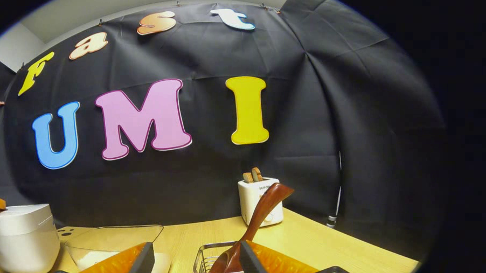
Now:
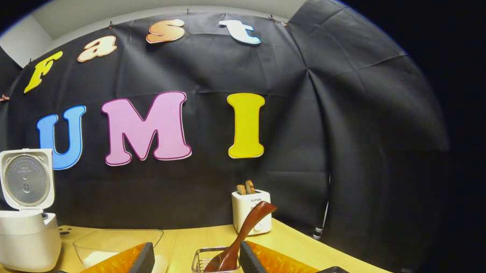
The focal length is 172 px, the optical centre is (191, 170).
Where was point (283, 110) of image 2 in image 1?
[285, 93]
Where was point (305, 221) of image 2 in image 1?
[318, 209]
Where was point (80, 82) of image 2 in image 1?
[73, 79]
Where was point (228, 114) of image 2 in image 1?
[228, 99]
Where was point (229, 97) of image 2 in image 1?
[227, 81]
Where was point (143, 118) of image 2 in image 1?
[138, 108]
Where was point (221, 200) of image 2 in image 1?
[227, 190]
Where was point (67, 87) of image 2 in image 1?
[60, 85]
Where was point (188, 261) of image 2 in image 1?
[192, 261]
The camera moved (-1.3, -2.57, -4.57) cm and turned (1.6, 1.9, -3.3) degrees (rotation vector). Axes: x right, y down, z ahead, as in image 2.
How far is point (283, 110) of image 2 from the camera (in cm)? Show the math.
In image 1: (285, 93)
Lens distortion: too large to triangulate
Depth ≈ 64.2 cm
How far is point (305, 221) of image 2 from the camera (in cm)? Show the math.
In image 1: (318, 209)
Lens distortion: too large to triangulate
Depth ≈ 67.3 cm
